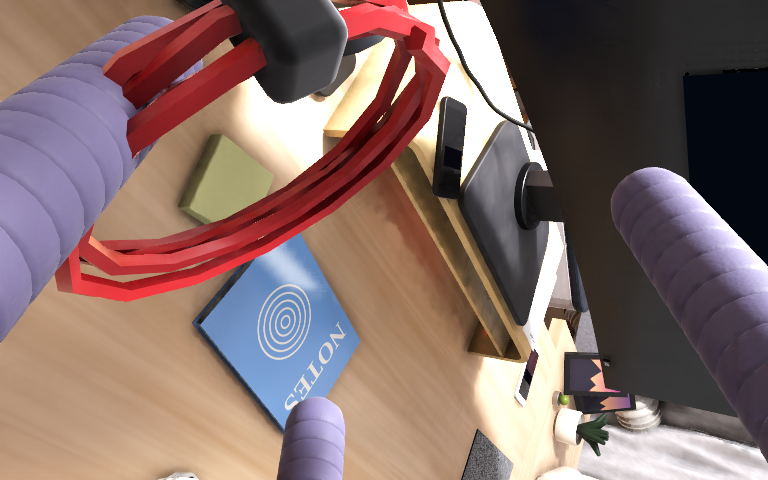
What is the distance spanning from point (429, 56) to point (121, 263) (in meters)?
0.073

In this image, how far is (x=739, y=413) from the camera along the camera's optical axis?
0.273ft

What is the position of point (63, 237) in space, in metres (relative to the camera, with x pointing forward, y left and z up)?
(0.062, 0.034, 0.000)

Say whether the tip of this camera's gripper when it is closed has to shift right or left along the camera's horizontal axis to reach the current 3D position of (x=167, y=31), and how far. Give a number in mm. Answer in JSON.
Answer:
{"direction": "left", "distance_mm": 28}

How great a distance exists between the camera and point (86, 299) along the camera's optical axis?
1.494ft

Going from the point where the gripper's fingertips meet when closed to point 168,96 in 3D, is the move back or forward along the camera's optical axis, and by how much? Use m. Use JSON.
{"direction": "back", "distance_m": 0.063}

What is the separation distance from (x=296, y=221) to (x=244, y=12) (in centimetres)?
8.5

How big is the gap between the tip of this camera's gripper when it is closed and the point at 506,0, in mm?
399

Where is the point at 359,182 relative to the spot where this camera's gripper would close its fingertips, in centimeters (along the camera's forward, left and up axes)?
(1.4, 0.5, 1.5)

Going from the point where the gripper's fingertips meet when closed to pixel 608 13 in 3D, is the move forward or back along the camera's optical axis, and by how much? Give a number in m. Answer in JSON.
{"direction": "forward", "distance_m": 0.311}

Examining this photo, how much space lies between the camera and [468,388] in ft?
3.474

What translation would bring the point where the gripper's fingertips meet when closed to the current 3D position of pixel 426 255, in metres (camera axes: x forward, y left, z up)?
(0.748, -0.066, -0.024)

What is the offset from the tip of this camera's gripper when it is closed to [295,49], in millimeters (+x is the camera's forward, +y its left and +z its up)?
(-65, 10, 24)

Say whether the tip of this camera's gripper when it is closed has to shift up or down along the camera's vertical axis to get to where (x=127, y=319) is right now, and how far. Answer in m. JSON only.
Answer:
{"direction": "down", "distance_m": 0.066}

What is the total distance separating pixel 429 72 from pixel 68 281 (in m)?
0.078

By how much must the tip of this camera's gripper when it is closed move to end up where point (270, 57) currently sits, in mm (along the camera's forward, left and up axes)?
(-64, 14, 24)

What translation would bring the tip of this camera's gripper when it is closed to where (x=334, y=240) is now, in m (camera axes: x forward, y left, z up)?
(0.561, 0.058, -0.001)

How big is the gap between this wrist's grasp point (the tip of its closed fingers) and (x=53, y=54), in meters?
0.388

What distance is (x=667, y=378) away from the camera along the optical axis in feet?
2.947

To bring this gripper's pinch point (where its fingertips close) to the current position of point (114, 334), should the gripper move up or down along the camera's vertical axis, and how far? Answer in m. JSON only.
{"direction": "down", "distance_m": 0.078}
